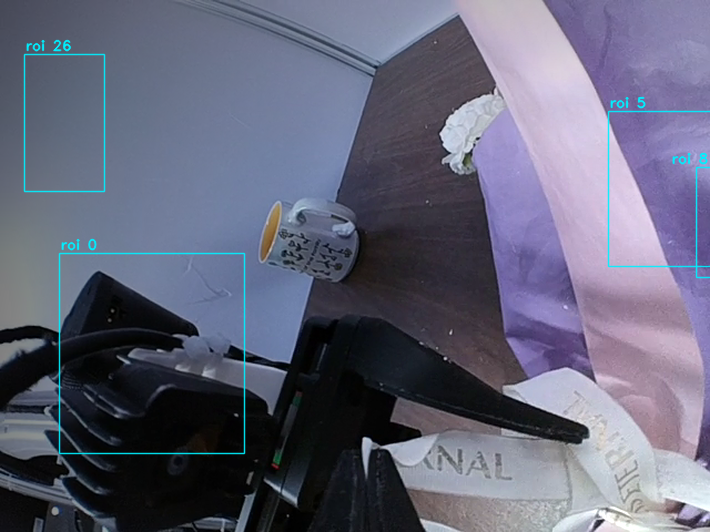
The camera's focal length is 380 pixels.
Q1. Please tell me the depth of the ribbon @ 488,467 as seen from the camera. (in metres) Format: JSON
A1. {"result_m": 0.104}

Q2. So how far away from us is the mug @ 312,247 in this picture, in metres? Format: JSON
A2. {"result_m": 0.481}

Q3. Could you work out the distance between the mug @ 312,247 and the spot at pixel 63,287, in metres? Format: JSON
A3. {"result_m": 0.462}

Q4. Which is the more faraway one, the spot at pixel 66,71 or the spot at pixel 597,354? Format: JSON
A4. {"result": "spot at pixel 66,71"}

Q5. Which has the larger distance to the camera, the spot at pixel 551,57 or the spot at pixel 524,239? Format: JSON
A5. {"result": "spot at pixel 524,239"}

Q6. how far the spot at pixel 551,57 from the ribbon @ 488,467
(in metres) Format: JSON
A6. {"result_m": 0.119}

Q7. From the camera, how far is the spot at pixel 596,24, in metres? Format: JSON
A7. {"result_m": 0.095}

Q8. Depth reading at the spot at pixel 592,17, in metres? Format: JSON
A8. {"result_m": 0.094}

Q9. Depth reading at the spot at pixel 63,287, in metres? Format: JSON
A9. {"result_m": 0.515}

